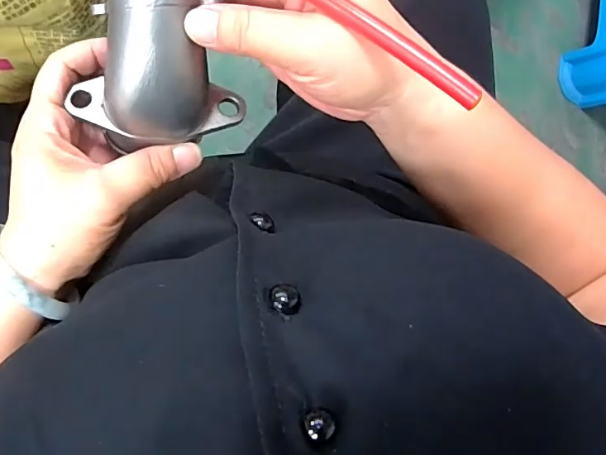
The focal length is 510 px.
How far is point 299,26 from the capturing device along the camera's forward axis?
181 mm

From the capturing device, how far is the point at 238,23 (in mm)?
188

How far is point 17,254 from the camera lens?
0.698 ft

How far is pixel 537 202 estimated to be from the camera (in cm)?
24.5

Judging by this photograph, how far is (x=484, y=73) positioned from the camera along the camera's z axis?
1.482ft

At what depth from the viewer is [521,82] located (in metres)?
1.001

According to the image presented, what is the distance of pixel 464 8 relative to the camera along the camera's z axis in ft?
1.429

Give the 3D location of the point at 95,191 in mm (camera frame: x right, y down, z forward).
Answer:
(-93, -16, 214)

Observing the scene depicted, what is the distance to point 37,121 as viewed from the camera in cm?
21.0

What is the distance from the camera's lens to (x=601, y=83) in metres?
0.937

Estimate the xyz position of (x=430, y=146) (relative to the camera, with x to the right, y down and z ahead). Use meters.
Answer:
(0.060, -0.037, 0.230)
